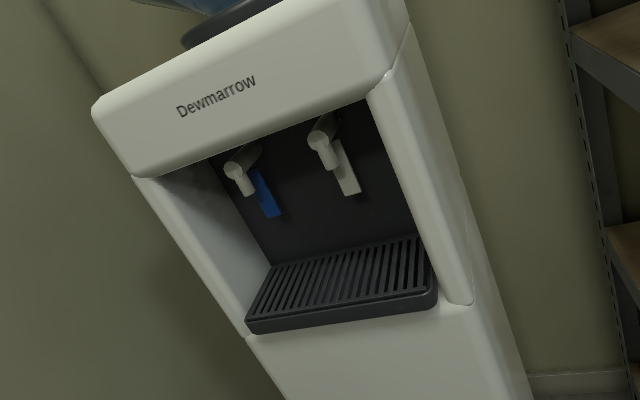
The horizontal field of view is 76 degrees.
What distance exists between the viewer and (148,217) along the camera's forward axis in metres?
0.849

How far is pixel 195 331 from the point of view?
2.900 feet

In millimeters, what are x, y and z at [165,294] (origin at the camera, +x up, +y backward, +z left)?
(-193, -837, 315)

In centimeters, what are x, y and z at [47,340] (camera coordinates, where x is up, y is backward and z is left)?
(-21.1, -61.7, 41.0)

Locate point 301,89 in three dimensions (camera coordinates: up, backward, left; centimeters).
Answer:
(9.5, -35.3, 1.6)

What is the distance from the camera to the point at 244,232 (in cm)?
57.7

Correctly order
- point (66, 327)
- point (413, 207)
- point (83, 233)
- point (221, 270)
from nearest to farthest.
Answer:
point (413, 207)
point (221, 270)
point (66, 327)
point (83, 233)

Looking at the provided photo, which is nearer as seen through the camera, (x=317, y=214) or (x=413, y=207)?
(x=413, y=207)

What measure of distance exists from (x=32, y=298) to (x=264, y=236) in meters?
0.363

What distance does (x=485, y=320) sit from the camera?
473mm

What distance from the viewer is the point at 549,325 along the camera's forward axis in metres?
0.863

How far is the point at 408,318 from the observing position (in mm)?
460

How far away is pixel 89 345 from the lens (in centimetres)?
67.1

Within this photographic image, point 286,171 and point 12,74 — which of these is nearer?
point 286,171

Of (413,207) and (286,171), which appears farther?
(286,171)

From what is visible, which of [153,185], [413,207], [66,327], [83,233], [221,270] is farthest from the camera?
[83,233]

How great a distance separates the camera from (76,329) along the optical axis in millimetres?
659

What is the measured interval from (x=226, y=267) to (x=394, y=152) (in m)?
0.275

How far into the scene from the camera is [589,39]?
49.5cm

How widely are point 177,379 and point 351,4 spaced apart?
77.1 cm

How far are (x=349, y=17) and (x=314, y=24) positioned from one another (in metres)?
0.028

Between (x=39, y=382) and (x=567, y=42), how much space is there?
2.912 feet

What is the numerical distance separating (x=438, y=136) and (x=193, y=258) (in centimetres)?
34.3
